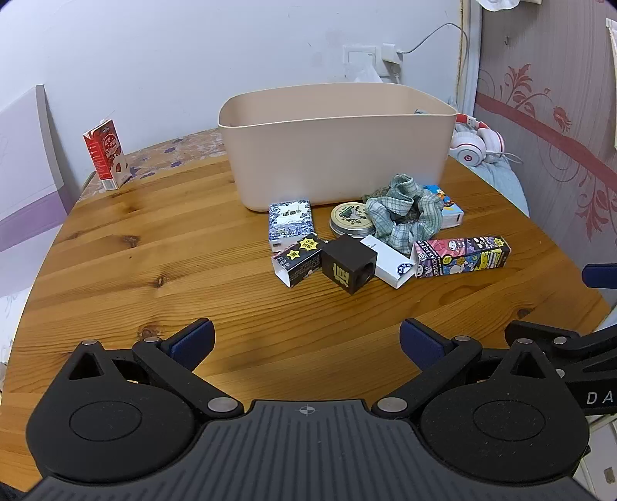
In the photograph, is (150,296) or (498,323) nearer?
(498,323)

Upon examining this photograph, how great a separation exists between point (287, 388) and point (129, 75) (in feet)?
2.430

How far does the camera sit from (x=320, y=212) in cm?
35.5

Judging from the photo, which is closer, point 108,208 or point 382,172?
point 382,172

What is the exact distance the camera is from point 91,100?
19.61 inches

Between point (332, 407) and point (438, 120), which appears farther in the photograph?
point (438, 120)

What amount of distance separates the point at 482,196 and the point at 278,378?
1.231 ft

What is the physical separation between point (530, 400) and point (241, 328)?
0.736 ft

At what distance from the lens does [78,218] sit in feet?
1.343

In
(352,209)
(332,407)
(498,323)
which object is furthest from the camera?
(352,209)

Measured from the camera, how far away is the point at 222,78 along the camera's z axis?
23.07 inches

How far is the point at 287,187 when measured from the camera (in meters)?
0.326

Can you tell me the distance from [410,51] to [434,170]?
564 mm

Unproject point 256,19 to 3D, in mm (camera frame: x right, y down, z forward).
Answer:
(-121, -550, 504)

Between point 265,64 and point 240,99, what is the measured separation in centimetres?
28.4

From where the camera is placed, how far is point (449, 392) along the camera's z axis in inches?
2.36

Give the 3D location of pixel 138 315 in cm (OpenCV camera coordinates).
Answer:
(-17.2, 6.4, 25.2)

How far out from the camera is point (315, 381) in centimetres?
20.1

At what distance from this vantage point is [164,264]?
0.999 ft

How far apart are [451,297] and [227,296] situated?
214 mm

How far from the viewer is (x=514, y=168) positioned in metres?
0.651

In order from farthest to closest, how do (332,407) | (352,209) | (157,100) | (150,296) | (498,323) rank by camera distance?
(157,100) → (352,209) → (150,296) → (498,323) → (332,407)

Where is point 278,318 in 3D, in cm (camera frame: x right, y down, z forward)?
(-2.5, 5.8, 24.5)
